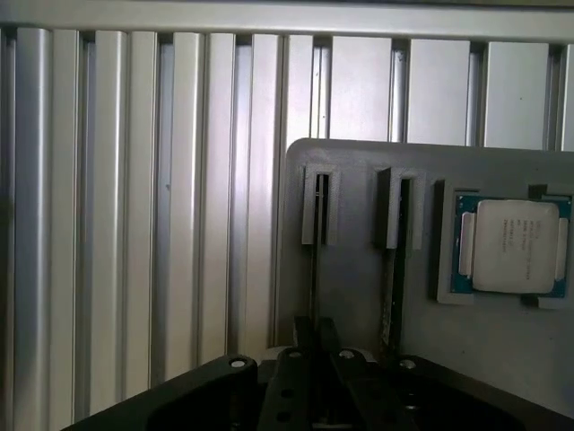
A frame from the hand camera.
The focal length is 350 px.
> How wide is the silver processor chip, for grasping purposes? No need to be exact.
4 cm
